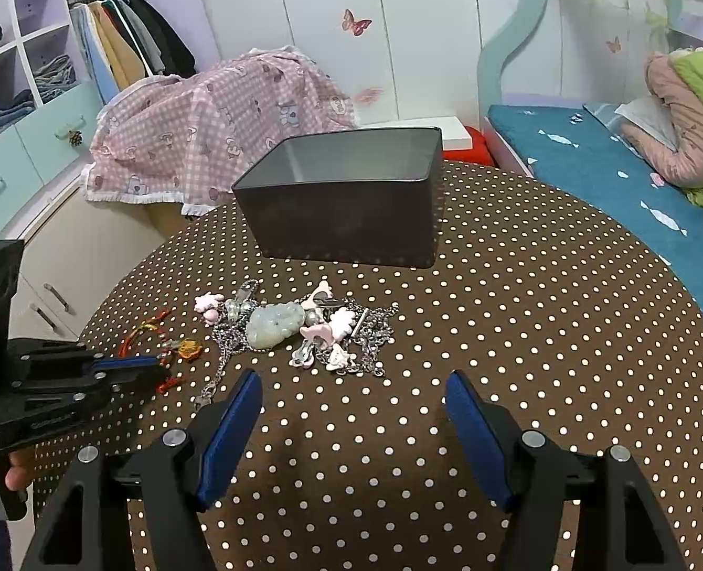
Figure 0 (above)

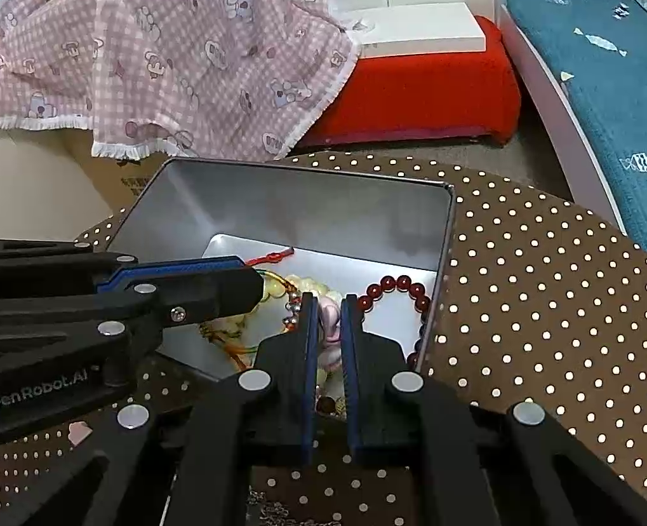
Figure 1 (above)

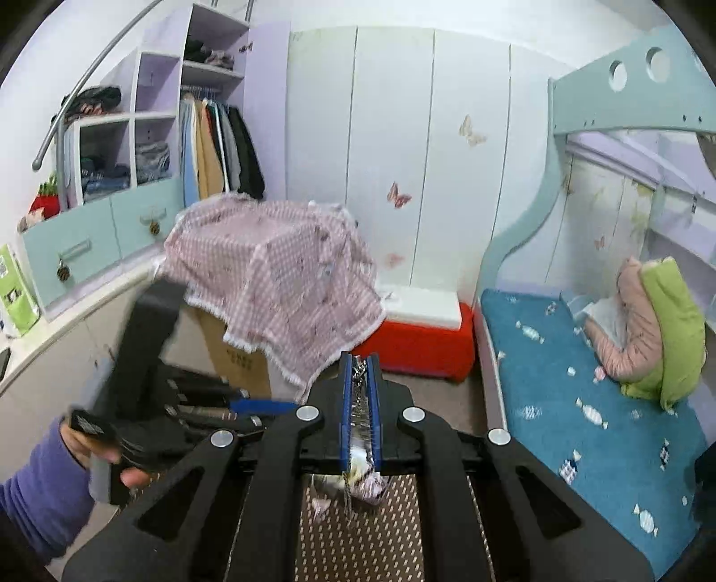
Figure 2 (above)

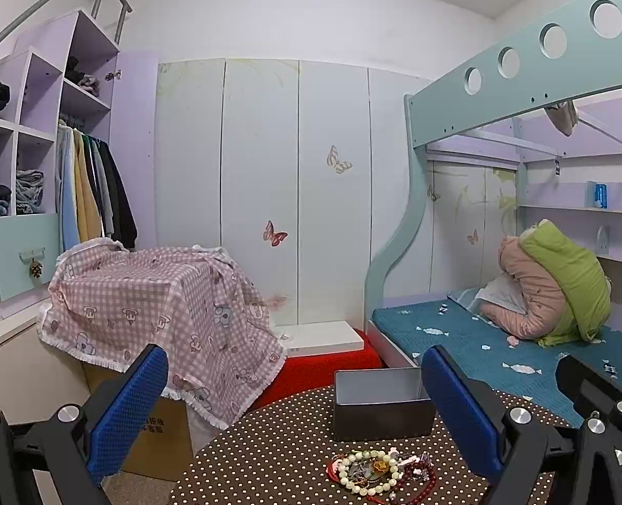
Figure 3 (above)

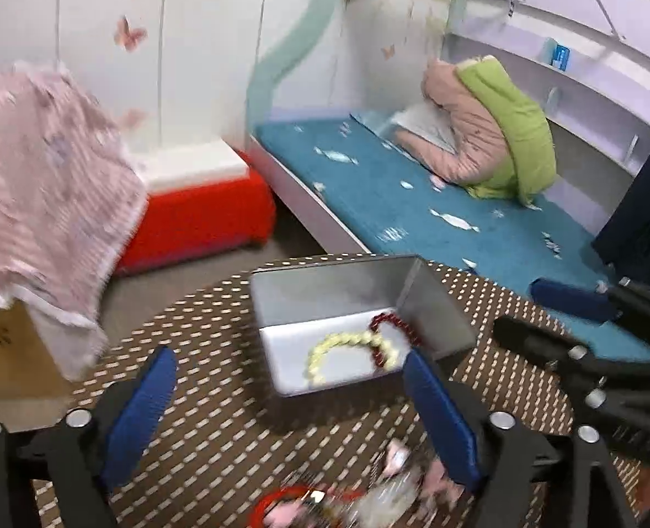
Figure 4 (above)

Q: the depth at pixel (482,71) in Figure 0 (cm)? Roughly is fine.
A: 109 cm
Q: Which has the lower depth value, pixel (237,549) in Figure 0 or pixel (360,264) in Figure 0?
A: pixel (237,549) in Figure 0
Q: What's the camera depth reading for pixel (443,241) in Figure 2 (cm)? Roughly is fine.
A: 141 cm
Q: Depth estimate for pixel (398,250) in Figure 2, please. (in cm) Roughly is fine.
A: 149 cm
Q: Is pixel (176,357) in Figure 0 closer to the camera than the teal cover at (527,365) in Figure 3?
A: yes
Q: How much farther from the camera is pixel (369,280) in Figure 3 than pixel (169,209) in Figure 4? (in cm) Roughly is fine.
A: 67 cm
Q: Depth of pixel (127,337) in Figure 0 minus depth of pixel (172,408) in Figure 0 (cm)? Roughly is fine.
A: 6 cm
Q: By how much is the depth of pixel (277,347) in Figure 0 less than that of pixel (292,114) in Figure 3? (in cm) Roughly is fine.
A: 136 cm
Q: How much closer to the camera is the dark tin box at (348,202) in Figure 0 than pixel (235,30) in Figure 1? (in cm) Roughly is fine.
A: 62 cm
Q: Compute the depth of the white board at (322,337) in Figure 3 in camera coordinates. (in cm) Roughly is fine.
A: 152 cm
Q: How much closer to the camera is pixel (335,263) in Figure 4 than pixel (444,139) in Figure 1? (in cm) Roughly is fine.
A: 98 cm
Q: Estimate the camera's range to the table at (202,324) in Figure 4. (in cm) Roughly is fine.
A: 26 cm
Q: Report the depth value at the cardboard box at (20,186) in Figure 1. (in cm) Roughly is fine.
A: 74 cm
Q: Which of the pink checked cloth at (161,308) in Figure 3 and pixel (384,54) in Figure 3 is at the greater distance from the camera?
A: pixel (384,54) in Figure 3
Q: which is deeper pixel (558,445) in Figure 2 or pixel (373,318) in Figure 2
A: pixel (373,318) in Figure 2
